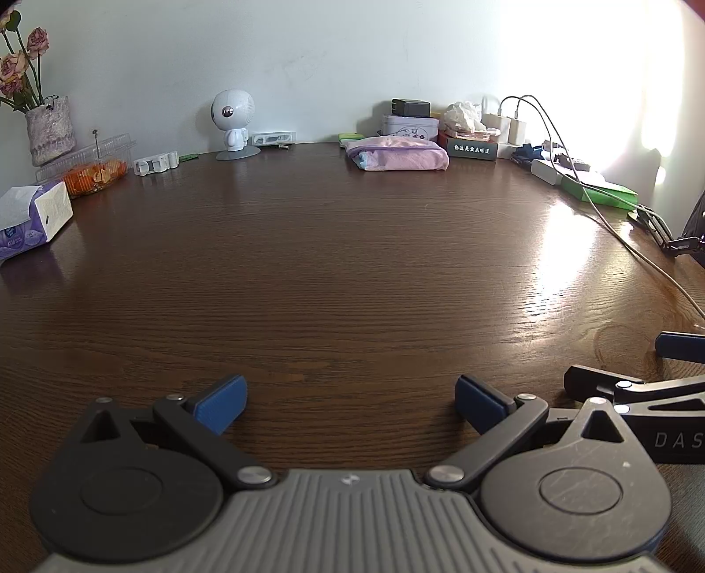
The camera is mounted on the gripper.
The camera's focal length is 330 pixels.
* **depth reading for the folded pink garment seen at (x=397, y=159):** 44 cm
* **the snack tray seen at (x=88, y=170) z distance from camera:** 47 cm
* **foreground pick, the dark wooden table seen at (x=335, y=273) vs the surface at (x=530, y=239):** the dark wooden table seen at (x=335, y=273)
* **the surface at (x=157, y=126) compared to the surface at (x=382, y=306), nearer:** the surface at (x=382, y=306)
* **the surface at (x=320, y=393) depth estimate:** 16 cm
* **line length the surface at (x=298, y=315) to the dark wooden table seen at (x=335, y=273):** 5 cm
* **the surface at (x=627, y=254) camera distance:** 28 cm
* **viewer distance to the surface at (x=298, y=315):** 20 cm
